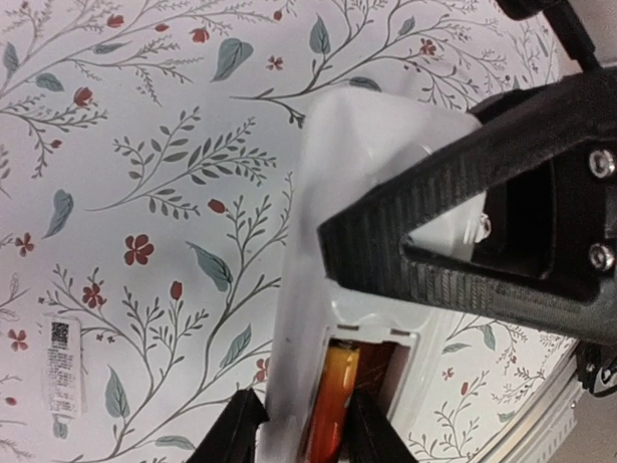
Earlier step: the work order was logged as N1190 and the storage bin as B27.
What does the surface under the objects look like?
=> It is a pale surface printed with red flowers, grey-green leaves and thin curling stems.
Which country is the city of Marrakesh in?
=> Morocco
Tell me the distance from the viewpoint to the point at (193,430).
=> 16.6 centimeters.
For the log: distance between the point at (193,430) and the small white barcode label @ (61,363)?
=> 8.3 centimeters.
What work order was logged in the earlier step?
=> N1190
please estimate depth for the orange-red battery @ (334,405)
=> 8.4 centimeters.
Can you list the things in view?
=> A white plastic device with an orange-red battery in it, black gripper parts, a small white label with a printed code, and a floral covering.
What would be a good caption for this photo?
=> A black robotic gripper reaches over a white plastic device with an open battery compartment.
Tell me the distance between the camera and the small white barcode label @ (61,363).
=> 14.3 centimeters.
